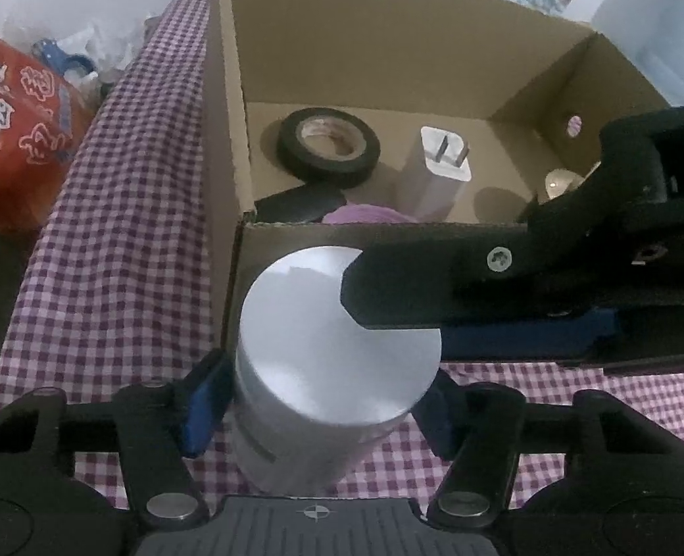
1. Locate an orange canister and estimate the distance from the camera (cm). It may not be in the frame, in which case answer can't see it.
can't see it
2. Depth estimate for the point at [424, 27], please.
About 30.4 cm
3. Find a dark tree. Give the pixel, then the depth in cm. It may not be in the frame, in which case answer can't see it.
can't see it
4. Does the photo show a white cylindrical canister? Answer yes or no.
Yes
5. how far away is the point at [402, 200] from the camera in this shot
About 28.1 cm
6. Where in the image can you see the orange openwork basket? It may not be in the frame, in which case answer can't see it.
can't see it
